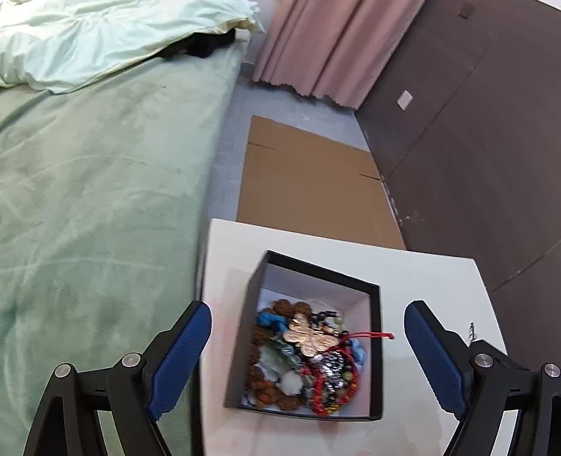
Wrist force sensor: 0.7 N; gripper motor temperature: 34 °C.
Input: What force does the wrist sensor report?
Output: The wrist force sensor reports 0.7 N.
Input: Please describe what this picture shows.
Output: An open box of beads and assorted trinkets rests on a white surface between two gripper fingers, beside a bed with green covering, with flat brown cardboard, a pink curtain and a dark wall beyond.
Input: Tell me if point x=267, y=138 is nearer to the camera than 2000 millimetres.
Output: Yes.
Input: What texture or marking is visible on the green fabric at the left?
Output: Wrinkles and mottled, faded patches.
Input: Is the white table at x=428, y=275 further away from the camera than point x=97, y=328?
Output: Yes.
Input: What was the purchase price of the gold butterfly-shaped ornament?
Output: Cannot be determined from the photo.
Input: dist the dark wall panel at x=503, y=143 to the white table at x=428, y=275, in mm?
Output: Roughly 698 millimetres.
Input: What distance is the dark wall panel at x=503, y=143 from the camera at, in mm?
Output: The depth is 644 millimetres.
